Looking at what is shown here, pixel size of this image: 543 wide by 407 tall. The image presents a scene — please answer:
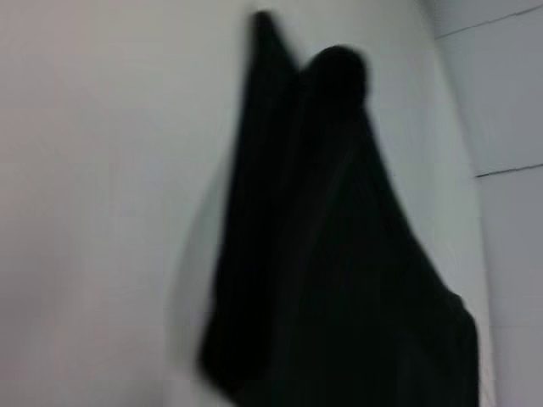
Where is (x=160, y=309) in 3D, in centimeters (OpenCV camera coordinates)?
(-3.9, 3.8, 19.2)

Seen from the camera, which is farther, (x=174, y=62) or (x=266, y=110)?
(x=266, y=110)

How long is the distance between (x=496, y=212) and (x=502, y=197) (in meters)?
0.039

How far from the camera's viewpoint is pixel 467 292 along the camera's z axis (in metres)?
0.826

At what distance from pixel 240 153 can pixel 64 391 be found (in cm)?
14.5

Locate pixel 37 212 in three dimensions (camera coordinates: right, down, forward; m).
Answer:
(-0.066, 0.002, 0.152)

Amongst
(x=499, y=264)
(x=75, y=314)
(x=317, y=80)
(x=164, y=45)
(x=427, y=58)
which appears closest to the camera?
(x=75, y=314)

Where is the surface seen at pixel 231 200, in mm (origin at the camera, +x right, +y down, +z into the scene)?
(-17, -3, 248)

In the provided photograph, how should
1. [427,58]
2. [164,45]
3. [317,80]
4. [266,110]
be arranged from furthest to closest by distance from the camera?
1. [427,58]
2. [317,80]
3. [266,110]
4. [164,45]

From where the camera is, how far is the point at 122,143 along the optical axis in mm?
188

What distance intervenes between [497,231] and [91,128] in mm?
1088

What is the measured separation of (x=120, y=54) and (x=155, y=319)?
10.0 centimetres

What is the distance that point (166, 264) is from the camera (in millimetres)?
199

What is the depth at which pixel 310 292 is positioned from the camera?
12.13 inches

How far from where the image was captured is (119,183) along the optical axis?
0.183 metres

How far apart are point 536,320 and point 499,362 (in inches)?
4.17

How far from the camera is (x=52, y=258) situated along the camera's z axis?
15.4cm

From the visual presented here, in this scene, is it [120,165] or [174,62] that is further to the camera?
[174,62]

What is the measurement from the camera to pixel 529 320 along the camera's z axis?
0.990 m

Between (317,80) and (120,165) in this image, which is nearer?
(120,165)

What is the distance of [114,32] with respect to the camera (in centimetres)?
19.5

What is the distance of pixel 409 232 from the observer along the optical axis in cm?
54.8

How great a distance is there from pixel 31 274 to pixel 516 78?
3.450 ft
